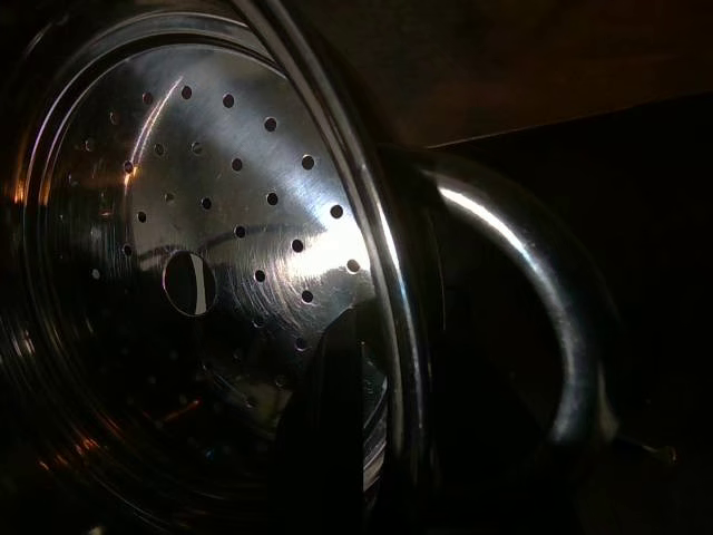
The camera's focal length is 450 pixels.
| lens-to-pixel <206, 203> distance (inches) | 6.3 |
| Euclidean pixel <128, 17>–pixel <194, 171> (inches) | 2.0 |
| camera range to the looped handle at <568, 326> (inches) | 2.7 |
